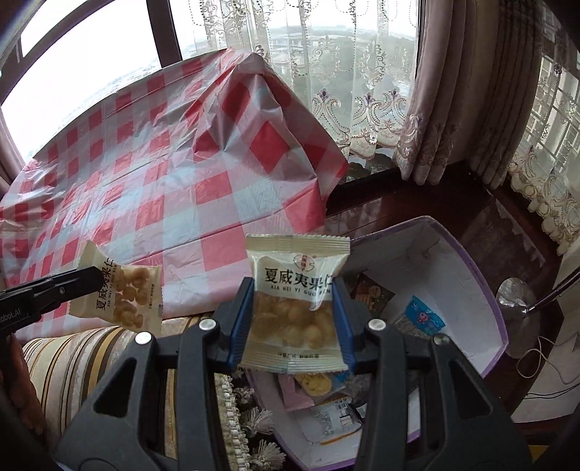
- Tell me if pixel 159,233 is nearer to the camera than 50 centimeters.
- Yes.
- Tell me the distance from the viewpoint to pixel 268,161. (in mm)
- It's 299 millimeters away.
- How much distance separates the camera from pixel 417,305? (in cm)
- Its depth is about 30.6 centimeters.
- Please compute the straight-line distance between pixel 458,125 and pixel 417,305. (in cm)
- About 89.7 centimeters apart.
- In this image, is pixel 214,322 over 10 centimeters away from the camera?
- No.
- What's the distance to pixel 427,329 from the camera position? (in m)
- It's about 0.275 meters away.
